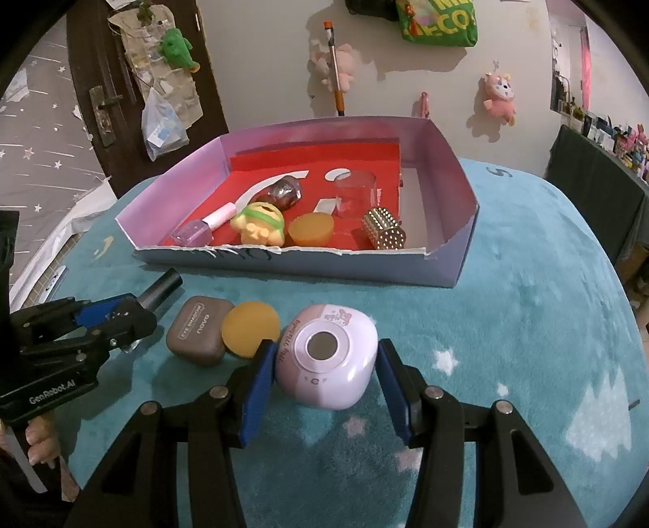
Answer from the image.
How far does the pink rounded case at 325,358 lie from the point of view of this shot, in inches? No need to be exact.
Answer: About 4 inches.
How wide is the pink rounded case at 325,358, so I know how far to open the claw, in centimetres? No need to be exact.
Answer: That'd be about 4 centimetres.
